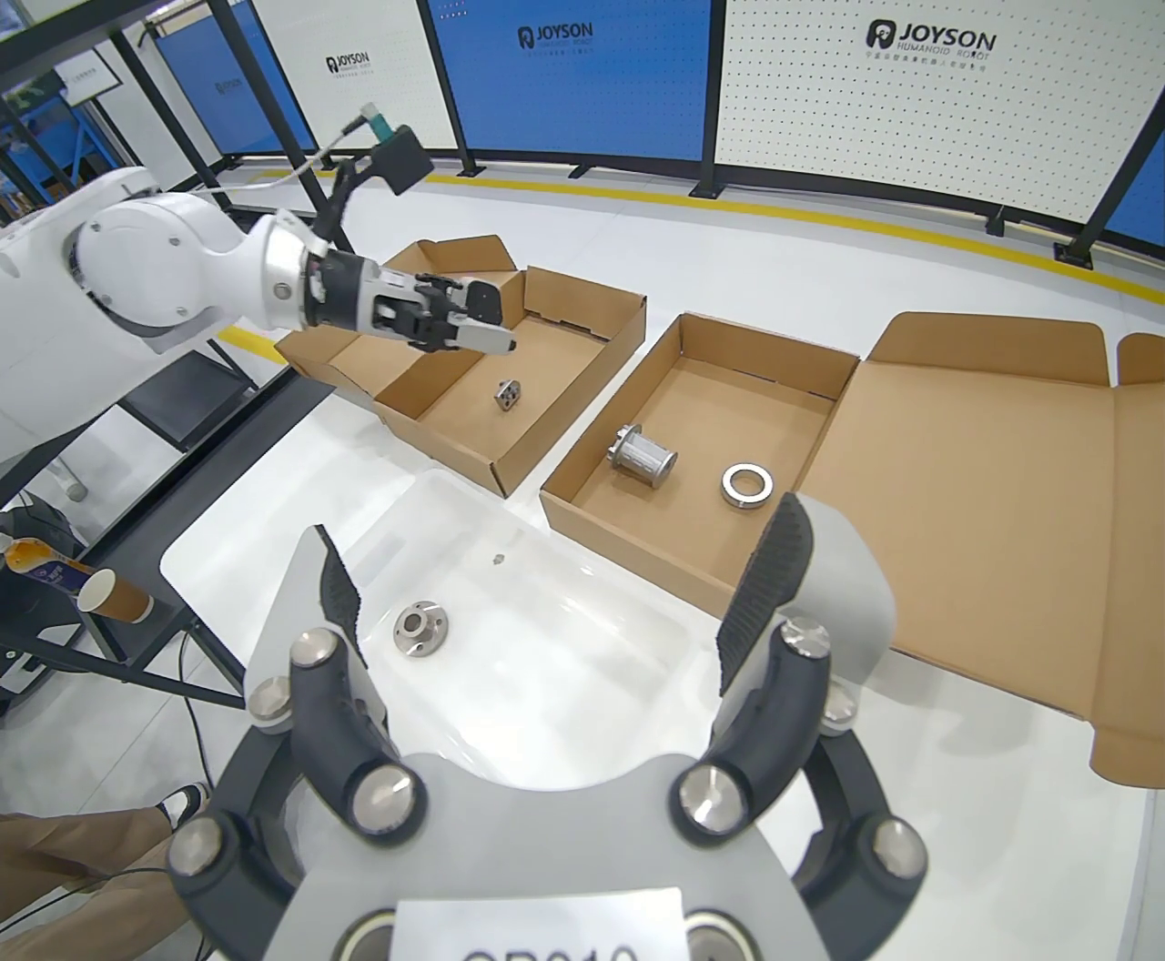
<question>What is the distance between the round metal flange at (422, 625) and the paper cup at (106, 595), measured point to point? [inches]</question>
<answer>Roughly 22.8 inches</answer>
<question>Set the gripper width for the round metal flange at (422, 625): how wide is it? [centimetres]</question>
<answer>Roughly 5.0 centimetres</answer>
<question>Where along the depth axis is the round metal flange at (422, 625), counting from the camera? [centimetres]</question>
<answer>Roughly 41.9 centimetres</answer>
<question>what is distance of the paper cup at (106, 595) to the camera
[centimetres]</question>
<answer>Roughly 62.2 centimetres</answer>
